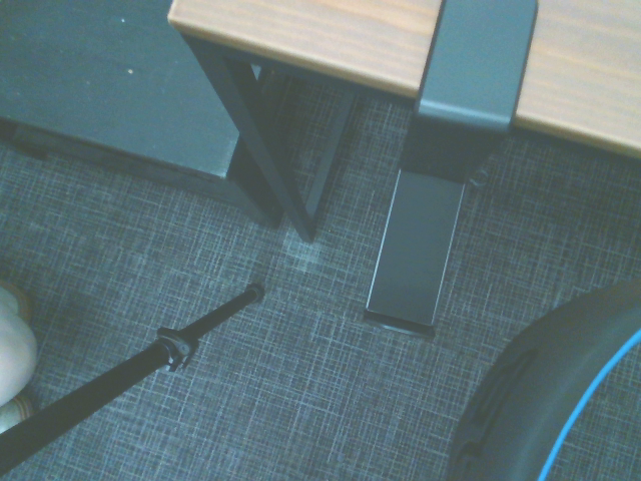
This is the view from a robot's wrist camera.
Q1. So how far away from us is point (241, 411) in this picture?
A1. 0.959m.

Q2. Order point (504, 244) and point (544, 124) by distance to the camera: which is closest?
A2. The nearer one is point (544, 124).

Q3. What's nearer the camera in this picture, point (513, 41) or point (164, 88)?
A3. Closer: point (513, 41)

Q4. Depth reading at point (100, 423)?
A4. 0.971m.

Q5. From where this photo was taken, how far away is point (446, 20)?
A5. Maybe 0.240m.

